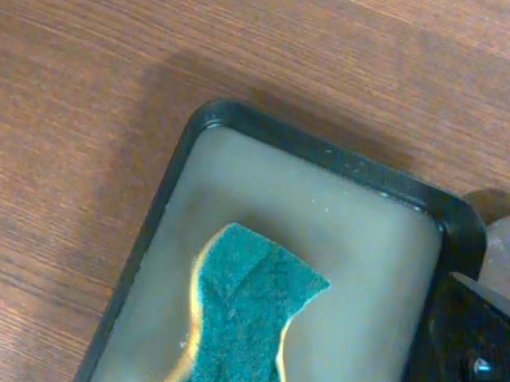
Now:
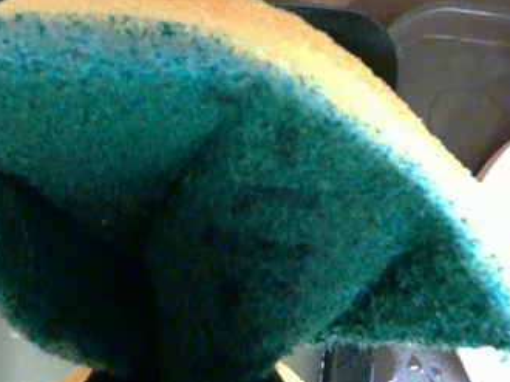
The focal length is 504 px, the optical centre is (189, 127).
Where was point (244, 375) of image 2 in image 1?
on the gripper
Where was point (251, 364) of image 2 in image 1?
on the gripper
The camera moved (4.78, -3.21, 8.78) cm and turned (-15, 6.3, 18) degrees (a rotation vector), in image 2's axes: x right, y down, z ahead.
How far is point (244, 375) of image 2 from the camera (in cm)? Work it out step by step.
Same point in image 1: it moves with the camera, so can't triangulate
Depth by eye ≈ 6.2 cm
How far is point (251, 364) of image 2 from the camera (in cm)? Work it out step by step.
Same point in image 1: it moves with the camera, so can't triangulate
Depth by eye ≈ 6.4 cm
